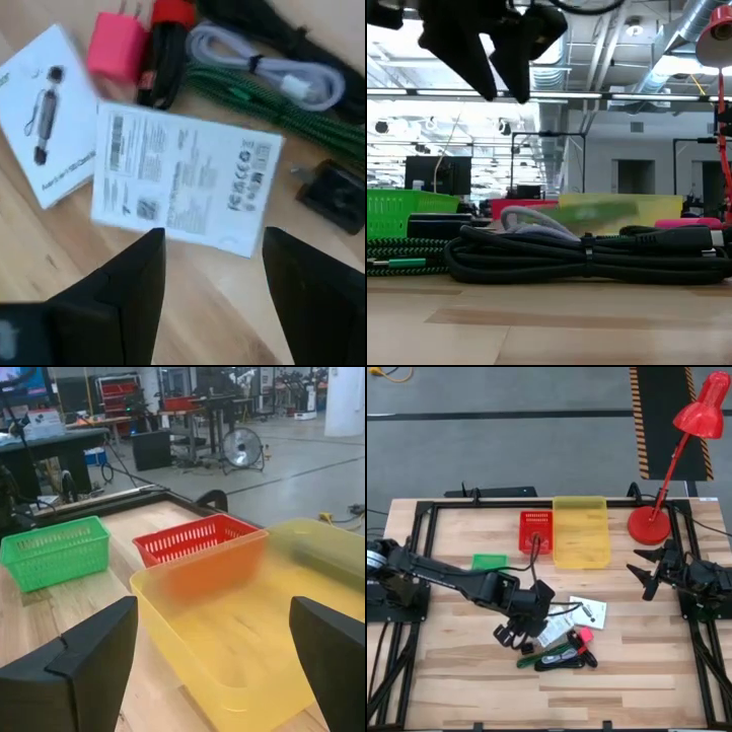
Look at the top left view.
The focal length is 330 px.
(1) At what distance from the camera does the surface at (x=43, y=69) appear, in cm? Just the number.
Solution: 25.6
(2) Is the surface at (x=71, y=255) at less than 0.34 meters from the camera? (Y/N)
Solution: Y
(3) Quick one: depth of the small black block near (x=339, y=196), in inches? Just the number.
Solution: 7.5
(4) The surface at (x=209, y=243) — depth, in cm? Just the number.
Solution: 21.7
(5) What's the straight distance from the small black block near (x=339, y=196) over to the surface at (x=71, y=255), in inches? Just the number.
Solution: 8.1
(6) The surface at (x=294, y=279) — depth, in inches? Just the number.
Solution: 3.2
